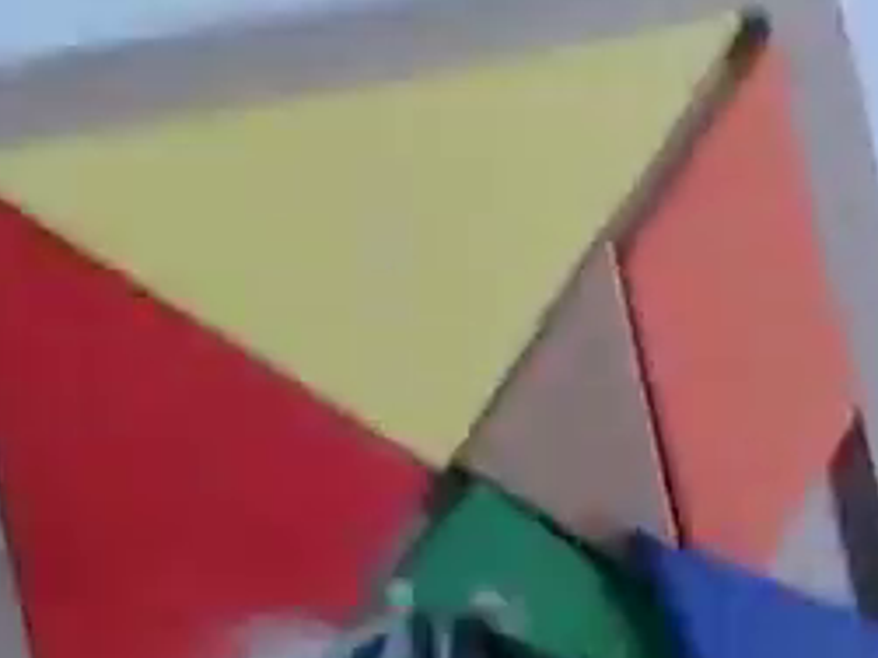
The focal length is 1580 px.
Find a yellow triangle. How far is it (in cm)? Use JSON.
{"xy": [379, 239], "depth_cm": 18.9}
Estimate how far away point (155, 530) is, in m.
0.184
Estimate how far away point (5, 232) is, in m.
0.185
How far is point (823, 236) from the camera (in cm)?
19.7
